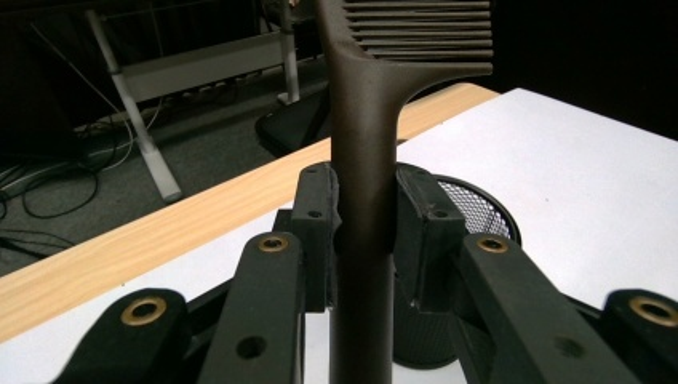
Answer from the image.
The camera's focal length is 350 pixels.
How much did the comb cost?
The photo doesn't show what the comb cost, so I can't tell.
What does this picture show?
A black gripper holds a dark brown comb upright by its handle above a white-topped table, with a black mesh cup behind it and cables on the floor in the background.
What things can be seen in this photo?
Comb, gripper, black mesh cup, table, cables
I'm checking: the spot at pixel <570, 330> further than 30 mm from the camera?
Yep
